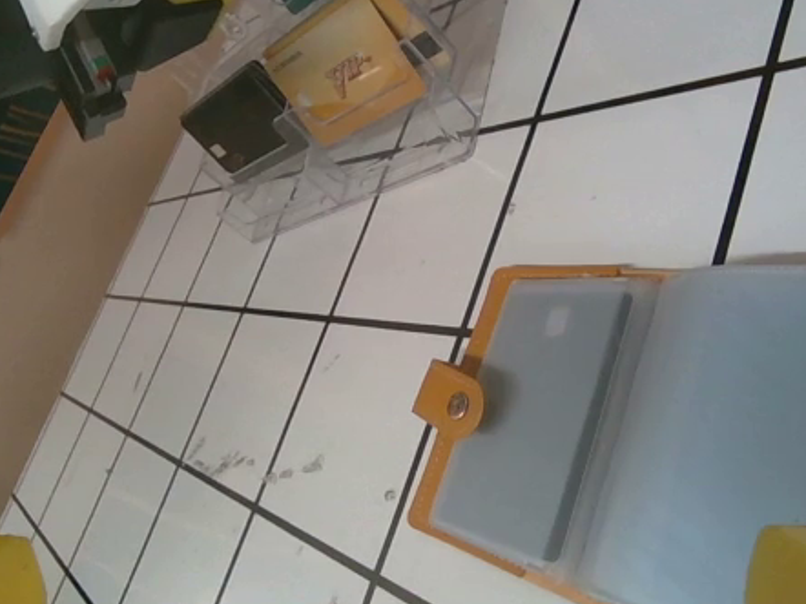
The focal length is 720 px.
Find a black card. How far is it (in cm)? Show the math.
Location: (237, 119)
Edge pixels: (217, 88), (275, 165)
Size in pixels = sqrt((275 - 217)^2 + (165 - 88)^2) = 96 px
Real size: about 5.5 cm
Distance = focal length * real size / size in pixels = 720 * 5.5 / 96 = 41.2 cm
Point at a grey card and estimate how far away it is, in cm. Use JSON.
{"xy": [542, 406], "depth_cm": 23.2}
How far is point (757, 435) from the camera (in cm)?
17.4
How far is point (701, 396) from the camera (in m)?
0.19
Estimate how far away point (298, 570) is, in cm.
30.5
